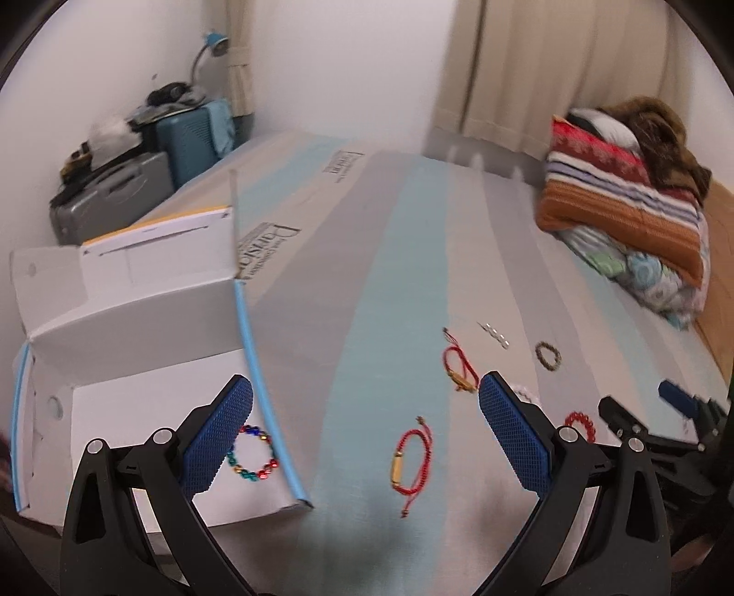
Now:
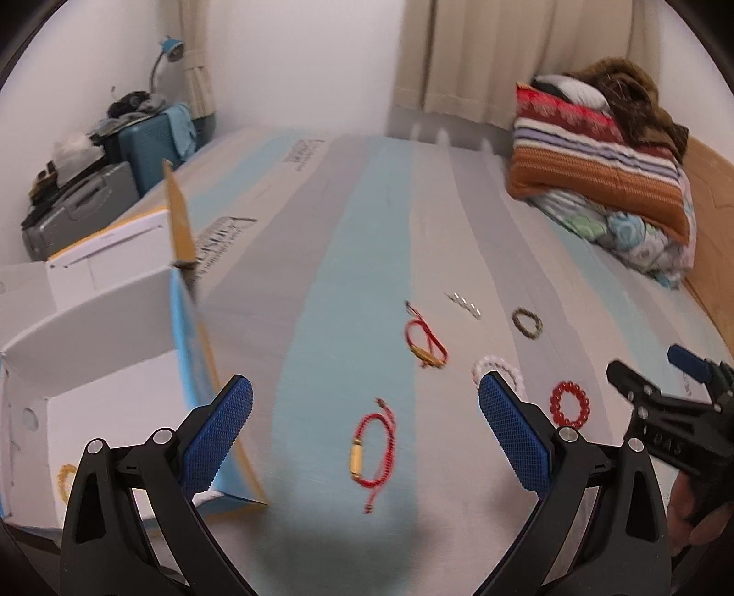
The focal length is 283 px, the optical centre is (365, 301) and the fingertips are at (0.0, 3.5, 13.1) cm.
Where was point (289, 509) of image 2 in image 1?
[332, 511]
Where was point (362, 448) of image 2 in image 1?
[402, 460]
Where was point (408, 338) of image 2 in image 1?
[446, 362]
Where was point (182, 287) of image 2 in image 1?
[244, 299]
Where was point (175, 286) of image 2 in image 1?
[241, 299]
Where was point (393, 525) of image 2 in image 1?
[424, 529]
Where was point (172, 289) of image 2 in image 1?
[239, 302]
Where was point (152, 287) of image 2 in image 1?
[212, 295]
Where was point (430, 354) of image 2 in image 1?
[464, 379]
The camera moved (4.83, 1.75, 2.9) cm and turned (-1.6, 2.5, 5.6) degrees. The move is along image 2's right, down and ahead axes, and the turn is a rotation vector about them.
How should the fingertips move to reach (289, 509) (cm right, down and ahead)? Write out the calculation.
Match in image 1: (332, 511)
Lens distortion: too large to triangulate
Estimated depth ~ 20.3 cm
Right of the camera ~ -7.1 cm
Down from the camera ~ 19.2 cm
From the fingertips = (right, down, depth) - fingertips = (-7.1, 19.2, 20.3) - (0.0, 3.5, 13.1) = (-7.1, 15.7, 7.2) cm
If I closed now, would that point be between the fingertips? no
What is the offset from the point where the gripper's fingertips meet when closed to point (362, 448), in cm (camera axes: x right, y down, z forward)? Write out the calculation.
Match in image 1: (402, 460)
Lens distortion: too large to triangulate
Estimated depth ~ 25.3 cm
Right of the camera ~ -0.3 cm
Down from the camera ~ 14.5 cm
From the fingertips = (right, down, depth) - fingertips = (-0.3, 14.5, 25.3) - (0.0, 3.5, 13.1) = (-0.3, 11.0, 12.2) cm
If I closed now, would that point be between the fingertips? no
